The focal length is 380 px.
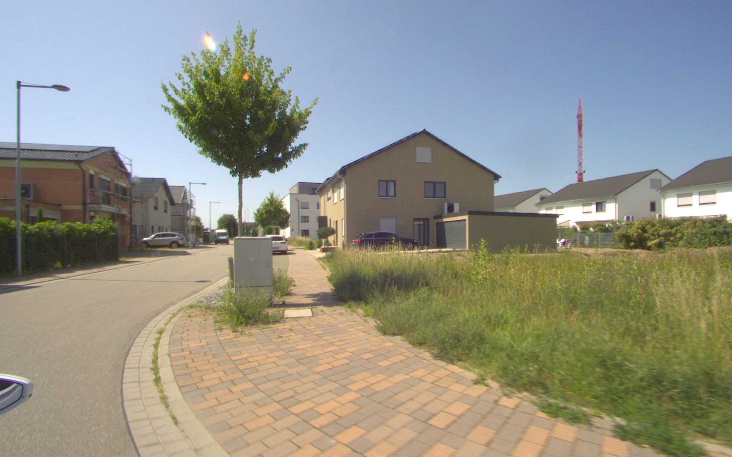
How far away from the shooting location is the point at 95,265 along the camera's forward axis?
55.4ft

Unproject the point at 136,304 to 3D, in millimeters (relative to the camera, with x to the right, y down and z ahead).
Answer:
(-5052, 1607, 8332)

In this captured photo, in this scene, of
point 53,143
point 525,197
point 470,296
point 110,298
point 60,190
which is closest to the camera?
point 470,296

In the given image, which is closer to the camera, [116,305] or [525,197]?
[116,305]

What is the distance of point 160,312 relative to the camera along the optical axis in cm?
761

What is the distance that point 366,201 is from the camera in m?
29.4

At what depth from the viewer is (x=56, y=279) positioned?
12.3 m

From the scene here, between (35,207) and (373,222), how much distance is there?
2124cm

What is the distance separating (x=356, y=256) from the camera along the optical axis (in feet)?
46.1

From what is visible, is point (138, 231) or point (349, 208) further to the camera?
point (138, 231)

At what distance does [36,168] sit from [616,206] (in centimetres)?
5685

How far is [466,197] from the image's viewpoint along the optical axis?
3154cm

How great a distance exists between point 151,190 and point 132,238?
8012 mm

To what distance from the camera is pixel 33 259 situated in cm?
1404

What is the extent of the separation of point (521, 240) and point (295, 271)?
1744 centimetres

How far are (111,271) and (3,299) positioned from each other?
6762 millimetres

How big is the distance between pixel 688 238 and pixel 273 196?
35215 millimetres

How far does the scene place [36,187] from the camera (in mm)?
23676

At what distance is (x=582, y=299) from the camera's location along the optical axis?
623 cm

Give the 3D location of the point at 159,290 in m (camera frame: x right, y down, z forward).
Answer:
(-5.61, 1.63, 10.31)

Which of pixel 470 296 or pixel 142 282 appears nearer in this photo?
pixel 470 296

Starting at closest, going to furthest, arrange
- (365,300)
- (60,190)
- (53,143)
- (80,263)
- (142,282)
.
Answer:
1. (365,300)
2. (142,282)
3. (80,263)
4. (60,190)
5. (53,143)

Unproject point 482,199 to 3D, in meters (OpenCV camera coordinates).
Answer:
(9.80, -2.34, 31.87)
